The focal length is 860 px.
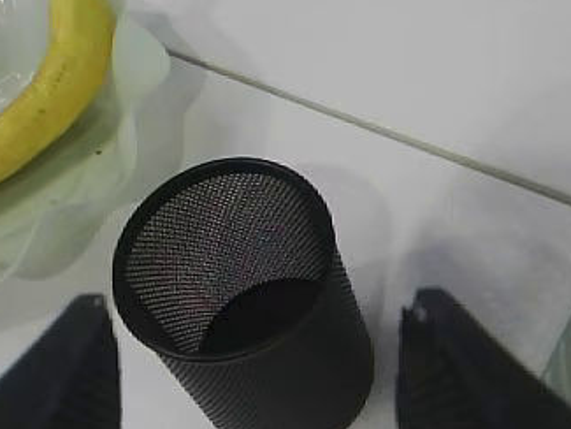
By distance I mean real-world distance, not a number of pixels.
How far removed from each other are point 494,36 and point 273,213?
19.1 centimetres

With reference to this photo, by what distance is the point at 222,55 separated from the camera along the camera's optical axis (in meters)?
0.516

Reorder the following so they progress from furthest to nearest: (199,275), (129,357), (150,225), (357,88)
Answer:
(357,88)
(129,357)
(199,275)
(150,225)

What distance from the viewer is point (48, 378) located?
0.305ft

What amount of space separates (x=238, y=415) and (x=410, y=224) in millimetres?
137

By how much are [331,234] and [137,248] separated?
7.8 cm

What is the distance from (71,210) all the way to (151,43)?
4.29 inches

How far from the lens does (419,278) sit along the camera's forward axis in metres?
0.404

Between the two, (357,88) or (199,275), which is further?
(357,88)

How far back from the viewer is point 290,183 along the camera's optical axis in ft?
1.066

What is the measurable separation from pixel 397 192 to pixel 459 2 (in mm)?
132

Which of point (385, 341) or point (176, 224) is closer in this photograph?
point (176, 224)

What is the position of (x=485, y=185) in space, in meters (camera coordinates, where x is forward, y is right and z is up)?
(0.423, 0.097, 0.014)

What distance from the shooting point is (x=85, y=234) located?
0.463 metres

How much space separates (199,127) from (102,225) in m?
0.078

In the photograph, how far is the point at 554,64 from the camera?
450mm

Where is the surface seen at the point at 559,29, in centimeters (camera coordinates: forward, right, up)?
(46.2, 14.7, 10.0)

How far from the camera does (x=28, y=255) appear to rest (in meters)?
0.418

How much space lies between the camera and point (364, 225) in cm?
42.6

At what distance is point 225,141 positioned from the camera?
1.567 feet

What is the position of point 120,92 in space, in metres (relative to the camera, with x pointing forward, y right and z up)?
(0.484, -0.094, 0.069)

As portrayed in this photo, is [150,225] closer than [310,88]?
Yes

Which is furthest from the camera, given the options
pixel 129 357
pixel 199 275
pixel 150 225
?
pixel 129 357
